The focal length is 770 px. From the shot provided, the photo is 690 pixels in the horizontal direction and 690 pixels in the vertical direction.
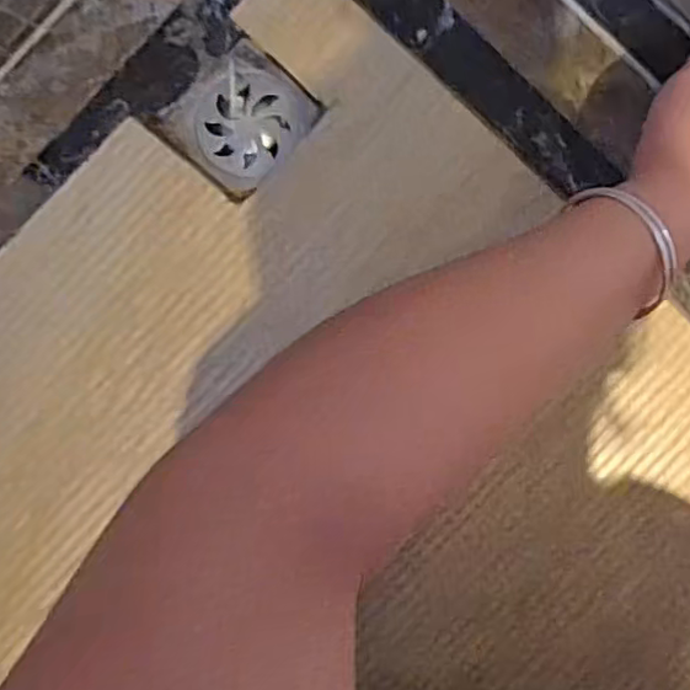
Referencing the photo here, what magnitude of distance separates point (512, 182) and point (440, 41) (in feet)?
0.408

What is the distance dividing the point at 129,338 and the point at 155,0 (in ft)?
0.849

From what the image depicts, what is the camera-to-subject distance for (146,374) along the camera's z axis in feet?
2.022

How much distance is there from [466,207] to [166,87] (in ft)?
0.806

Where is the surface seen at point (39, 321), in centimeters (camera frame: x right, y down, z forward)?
(-21.7, -2.2, 62.6)

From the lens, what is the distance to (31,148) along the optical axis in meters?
0.641

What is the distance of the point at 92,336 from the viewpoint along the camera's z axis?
0.622m

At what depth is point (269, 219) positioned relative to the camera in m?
0.589

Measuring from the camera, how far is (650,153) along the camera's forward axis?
1.089 ft

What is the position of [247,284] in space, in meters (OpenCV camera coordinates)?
(-0.067, -0.048, 0.598)

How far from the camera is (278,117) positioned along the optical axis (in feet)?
1.992

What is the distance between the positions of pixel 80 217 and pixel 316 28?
8.77 inches

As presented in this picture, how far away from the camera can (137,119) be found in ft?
1.996

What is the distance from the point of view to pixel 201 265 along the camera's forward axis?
600 mm

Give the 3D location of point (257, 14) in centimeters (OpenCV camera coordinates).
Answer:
(-6.2, -25.3, 58.7)

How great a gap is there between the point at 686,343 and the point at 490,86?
0.244 m

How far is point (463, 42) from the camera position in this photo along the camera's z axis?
565mm
